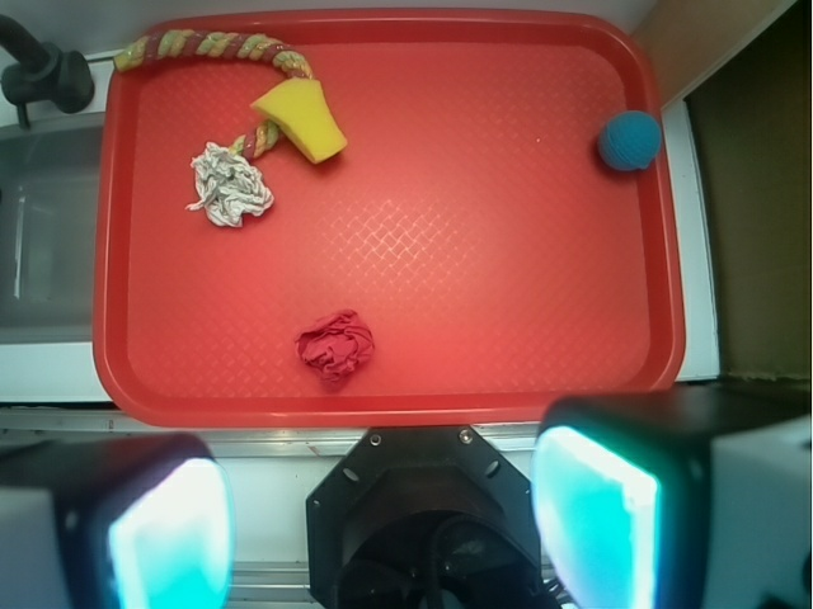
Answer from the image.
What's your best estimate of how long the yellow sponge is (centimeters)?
Around 5.7 cm long.
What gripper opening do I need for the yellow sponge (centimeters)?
3.6 cm or so.
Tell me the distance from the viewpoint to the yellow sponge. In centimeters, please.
About 27.0 cm.
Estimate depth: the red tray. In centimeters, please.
29.4 cm or so.
